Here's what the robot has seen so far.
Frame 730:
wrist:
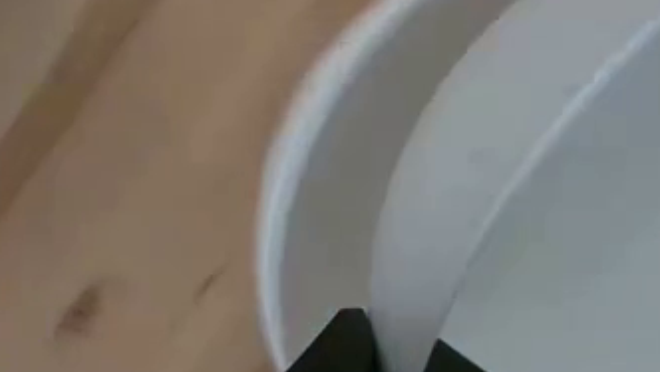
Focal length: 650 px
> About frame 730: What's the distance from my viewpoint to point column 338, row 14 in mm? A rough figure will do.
199 mm.
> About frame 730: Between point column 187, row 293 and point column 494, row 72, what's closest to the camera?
Point column 494, row 72.
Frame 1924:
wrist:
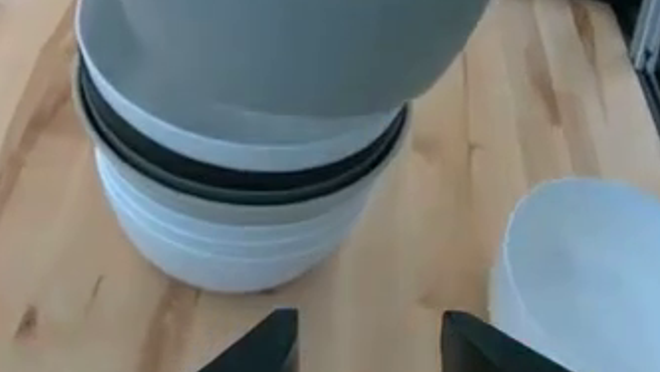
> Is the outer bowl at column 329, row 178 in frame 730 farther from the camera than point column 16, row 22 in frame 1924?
No.
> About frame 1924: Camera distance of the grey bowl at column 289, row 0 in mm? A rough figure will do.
195 mm.
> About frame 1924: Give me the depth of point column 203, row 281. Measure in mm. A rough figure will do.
340 mm.
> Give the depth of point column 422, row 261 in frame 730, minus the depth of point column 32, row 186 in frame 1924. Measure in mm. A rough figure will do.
-298 mm.
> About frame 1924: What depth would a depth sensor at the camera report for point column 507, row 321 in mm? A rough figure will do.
362 mm.
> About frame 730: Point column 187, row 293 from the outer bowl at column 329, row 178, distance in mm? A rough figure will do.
59 mm.
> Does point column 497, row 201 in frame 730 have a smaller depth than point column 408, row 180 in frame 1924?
Yes.
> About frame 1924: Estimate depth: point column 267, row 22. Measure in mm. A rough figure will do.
202 mm.
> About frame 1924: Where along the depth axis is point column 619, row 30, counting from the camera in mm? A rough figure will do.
675 mm.
